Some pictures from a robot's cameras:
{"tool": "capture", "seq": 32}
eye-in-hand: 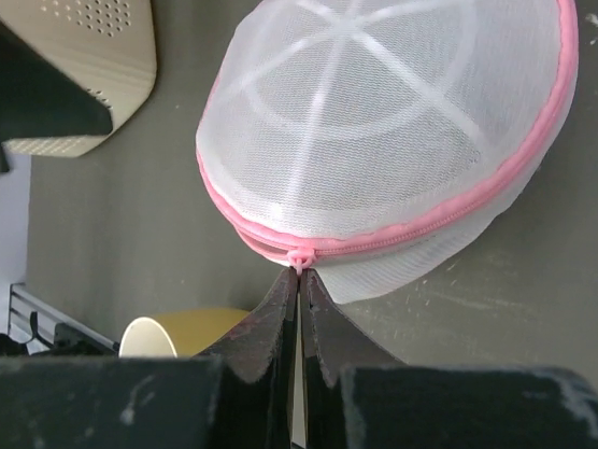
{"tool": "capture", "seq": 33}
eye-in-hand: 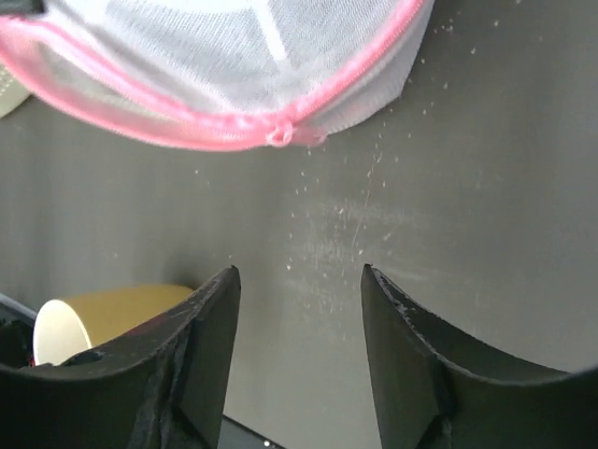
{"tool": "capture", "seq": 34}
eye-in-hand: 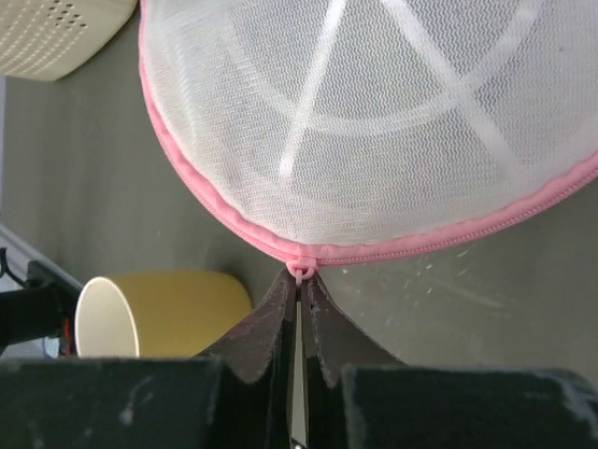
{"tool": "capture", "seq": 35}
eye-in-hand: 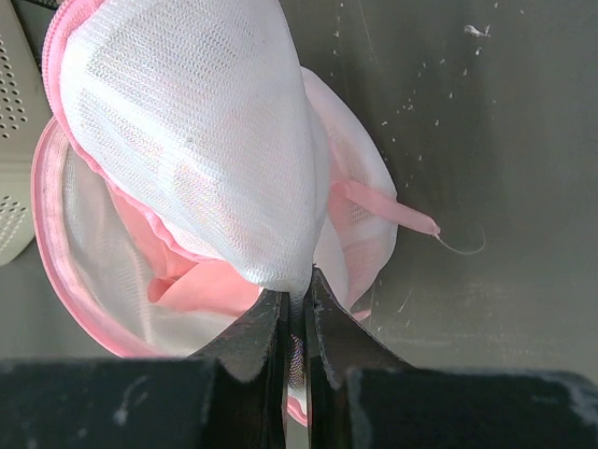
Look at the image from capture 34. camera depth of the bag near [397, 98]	0.104 metres
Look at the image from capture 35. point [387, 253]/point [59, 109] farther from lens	point [387, 253]
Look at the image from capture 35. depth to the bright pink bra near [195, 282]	0.242 metres
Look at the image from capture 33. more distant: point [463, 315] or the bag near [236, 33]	point [463, 315]
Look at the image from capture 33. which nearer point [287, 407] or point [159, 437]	point [159, 437]
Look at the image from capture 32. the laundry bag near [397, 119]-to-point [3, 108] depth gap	0.054 metres
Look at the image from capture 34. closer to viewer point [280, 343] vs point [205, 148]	point [280, 343]
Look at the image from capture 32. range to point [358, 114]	0.144 metres
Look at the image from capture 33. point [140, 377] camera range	0.061 metres
